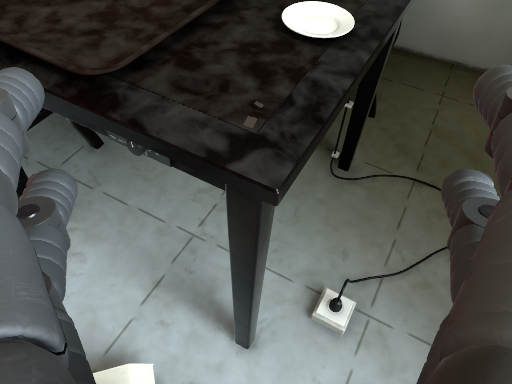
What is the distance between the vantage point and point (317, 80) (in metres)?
0.609

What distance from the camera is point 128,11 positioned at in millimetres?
718

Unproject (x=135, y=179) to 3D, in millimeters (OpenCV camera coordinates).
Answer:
(-441, -46, 1471)

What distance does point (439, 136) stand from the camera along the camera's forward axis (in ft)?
5.539

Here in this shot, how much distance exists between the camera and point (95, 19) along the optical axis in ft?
2.281

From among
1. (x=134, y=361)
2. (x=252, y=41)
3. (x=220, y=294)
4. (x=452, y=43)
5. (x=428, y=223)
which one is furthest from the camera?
(x=452, y=43)

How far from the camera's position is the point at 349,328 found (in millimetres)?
1143

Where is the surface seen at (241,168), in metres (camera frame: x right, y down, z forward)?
(-0.018, -0.029, 0.495)

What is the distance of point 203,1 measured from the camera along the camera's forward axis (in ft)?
2.471

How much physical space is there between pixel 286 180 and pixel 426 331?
35.28 inches

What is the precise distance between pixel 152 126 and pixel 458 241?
0.475 m

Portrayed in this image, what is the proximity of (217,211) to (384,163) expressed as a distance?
2.248 ft

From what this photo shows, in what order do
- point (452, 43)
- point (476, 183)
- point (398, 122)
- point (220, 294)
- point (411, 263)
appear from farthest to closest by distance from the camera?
point (452, 43), point (398, 122), point (411, 263), point (220, 294), point (476, 183)

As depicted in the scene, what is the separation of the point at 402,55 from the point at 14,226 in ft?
7.496

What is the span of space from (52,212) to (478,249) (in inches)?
4.48

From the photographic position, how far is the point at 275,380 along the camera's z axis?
41.21 inches

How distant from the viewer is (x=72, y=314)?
1139 millimetres

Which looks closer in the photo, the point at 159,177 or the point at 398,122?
the point at 159,177

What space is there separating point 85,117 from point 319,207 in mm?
978

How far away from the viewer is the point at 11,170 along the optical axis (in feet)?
0.287

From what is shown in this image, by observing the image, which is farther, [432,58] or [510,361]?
[432,58]

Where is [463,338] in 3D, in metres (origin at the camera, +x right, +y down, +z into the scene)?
(0.026, 0.018, 0.051)
